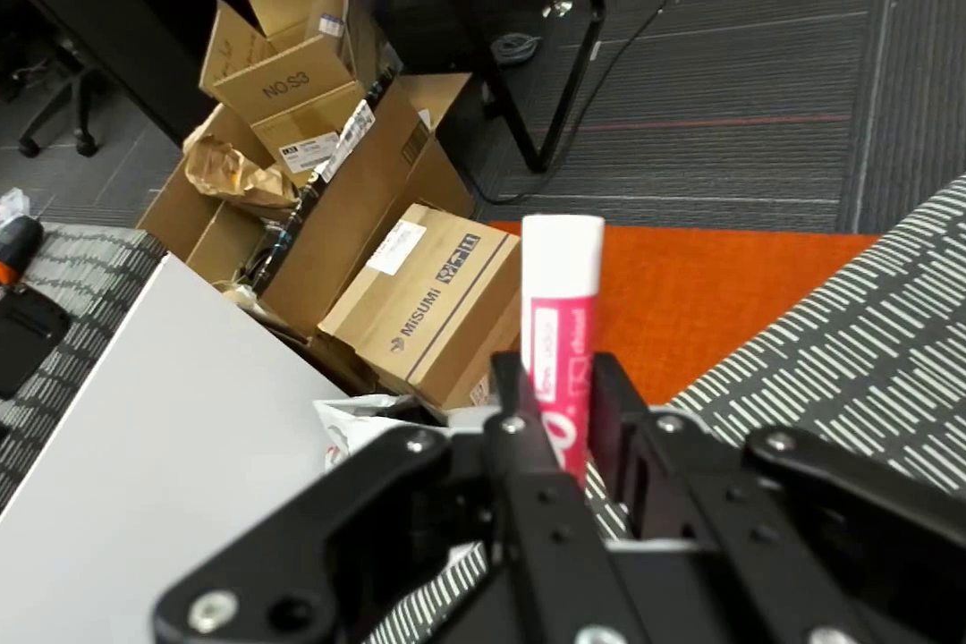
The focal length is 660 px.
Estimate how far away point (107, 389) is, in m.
0.74
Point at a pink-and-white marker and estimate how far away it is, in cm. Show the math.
Position in the image: (559, 235)
Edge pixels: (522, 345), (592, 350)
Apparent span = √((592 - 522)² + (350 - 345)²) = 70 px
Actual span ≈ 1.6 cm
Distance from the camera = focal length × actual span / apparent span = 660 × 1.6 / 70 = 15.1 cm
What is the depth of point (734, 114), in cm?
117.1
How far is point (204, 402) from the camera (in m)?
0.85
